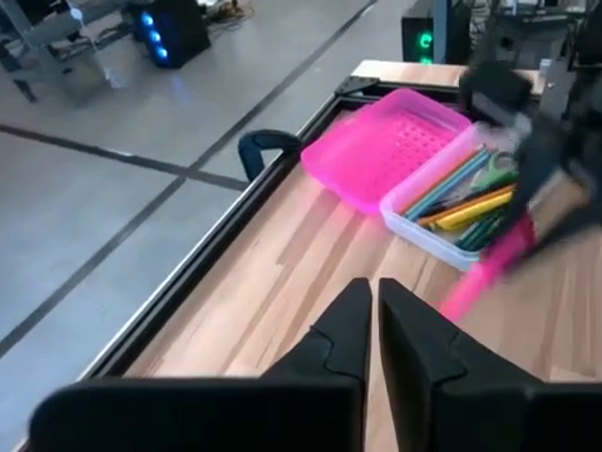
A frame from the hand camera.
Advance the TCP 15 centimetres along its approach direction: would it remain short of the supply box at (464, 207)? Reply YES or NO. YES
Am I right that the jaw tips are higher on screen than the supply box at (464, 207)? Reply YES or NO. NO
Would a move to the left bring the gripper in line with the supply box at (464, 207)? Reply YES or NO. NO
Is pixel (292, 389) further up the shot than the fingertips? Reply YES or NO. NO
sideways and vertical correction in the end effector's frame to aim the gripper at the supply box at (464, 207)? right 12.7 centimetres, down 7.7 centimetres
